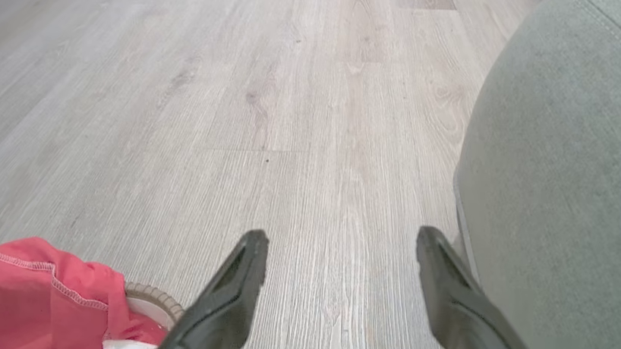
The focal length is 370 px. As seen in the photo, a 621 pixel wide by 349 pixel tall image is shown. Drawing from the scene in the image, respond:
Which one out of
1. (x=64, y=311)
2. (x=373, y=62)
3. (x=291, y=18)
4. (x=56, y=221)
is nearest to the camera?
(x=64, y=311)

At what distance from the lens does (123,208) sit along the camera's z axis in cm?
59.2

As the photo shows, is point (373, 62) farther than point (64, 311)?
Yes

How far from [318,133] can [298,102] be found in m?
0.106

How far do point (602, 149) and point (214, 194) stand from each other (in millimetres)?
511

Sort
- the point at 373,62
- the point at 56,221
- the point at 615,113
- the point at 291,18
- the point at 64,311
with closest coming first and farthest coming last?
the point at 615,113
the point at 64,311
the point at 56,221
the point at 373,62
the point at 291,18

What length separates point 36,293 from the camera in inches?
12.65

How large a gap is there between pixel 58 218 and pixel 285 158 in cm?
35.2

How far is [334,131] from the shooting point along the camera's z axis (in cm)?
69.6

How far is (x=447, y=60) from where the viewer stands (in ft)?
2.822

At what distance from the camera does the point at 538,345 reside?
234mm

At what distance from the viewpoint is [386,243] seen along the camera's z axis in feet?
1.713

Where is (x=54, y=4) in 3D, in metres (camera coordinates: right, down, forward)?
(-0.759, -0.504, 1.161)

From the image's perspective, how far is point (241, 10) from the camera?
43.15 inches

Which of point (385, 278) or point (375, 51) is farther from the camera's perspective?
point (375, 51)

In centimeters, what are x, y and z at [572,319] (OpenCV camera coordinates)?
(15.2, 8.4, 20.6)

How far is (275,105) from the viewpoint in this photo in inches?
30.04

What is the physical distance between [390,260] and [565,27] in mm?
336

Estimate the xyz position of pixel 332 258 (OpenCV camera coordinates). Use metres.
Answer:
(0.031, 0.114, 0.511)

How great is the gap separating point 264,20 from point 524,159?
0.914 meters

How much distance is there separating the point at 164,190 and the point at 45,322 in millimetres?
303

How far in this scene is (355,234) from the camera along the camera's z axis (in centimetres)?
53.7

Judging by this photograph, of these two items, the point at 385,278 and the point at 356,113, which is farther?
the point at 356,113
